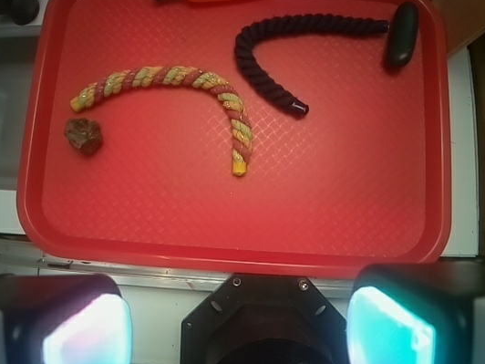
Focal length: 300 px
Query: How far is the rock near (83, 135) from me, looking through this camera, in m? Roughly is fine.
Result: 0.26 m.
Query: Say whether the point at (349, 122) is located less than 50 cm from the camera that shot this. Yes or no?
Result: Yes.
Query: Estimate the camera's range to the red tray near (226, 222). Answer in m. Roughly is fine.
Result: 0.29 m.
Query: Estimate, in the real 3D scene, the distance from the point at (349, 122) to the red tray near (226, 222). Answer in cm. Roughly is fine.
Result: 16 cm.
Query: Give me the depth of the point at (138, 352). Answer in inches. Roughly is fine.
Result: 11 in.
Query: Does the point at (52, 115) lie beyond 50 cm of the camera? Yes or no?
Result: No.
